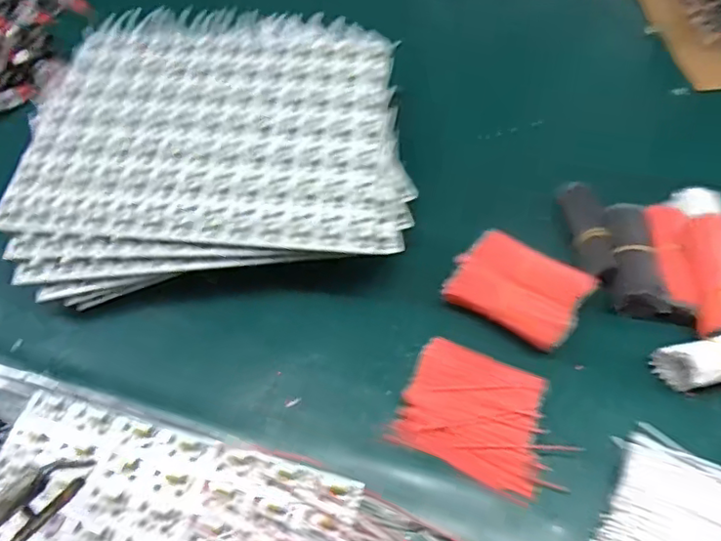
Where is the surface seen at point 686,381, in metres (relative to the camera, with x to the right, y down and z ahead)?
(0.230, 0.078, 0.436)

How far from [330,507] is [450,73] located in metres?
0.644

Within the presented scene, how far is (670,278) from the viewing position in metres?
0.469

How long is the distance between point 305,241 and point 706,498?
310 millimetres

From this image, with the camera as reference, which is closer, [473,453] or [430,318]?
[473,453]

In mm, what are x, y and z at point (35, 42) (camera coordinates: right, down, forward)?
(-346, -243, 607)

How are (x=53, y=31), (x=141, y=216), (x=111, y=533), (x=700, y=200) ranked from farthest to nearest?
(x=53, y=31) > (x=700, y=200) > (x=141, y=216) > (x=111, y=533)

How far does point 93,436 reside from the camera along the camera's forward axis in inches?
16.06

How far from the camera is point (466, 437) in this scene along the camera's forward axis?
412 millimetres

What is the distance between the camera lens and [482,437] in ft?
1.349

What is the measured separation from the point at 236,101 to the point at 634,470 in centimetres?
41.1

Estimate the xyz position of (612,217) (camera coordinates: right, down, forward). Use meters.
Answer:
(0.208, -0.044, 0.503)

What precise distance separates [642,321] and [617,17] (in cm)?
51.2

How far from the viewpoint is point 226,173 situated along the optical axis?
18.35 inches

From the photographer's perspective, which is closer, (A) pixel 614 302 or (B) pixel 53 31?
(A) pixel 614 302

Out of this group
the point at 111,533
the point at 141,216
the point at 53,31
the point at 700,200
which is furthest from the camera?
the point at 53,31

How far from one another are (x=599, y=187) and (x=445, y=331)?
590 millimetres

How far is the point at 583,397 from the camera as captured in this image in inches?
17.23

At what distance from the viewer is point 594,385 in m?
0.446

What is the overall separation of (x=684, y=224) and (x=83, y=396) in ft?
1.535

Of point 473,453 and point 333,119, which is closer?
point 473,453

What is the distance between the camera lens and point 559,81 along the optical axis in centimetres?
86.8

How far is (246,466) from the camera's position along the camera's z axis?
0.399 meters
